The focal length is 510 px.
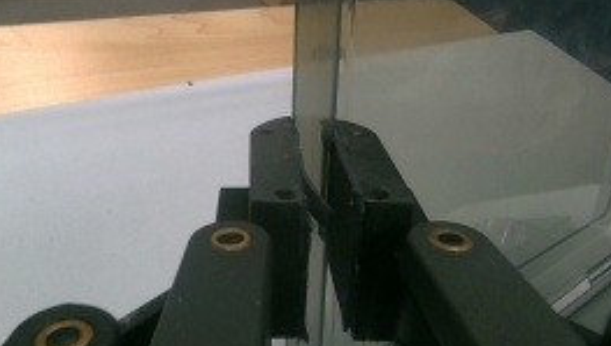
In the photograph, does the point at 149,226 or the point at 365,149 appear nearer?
the point at 365,149

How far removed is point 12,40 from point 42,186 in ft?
0.453

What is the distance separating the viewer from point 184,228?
20.6cm

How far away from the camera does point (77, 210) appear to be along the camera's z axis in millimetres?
194

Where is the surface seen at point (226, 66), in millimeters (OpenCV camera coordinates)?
(-54, -73, 340)

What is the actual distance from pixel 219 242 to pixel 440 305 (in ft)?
0.101

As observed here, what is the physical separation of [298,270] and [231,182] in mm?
159

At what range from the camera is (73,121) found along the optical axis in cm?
22.6

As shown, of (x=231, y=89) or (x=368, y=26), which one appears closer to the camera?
(x=368, y=26)

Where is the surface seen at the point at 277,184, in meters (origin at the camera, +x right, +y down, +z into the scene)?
(-0.005, 0.002, 0.085)

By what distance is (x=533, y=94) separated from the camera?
0.637ft

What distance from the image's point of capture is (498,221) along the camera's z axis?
0.673ft

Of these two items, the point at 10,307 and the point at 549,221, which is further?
the point at 549,221

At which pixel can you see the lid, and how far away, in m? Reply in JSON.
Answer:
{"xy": [489, 110], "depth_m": 0.182}

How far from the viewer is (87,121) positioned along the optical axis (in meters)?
0.229

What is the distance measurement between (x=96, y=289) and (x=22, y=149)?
75mm

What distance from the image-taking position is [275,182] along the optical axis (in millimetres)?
87

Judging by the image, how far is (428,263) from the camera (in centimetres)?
7.0
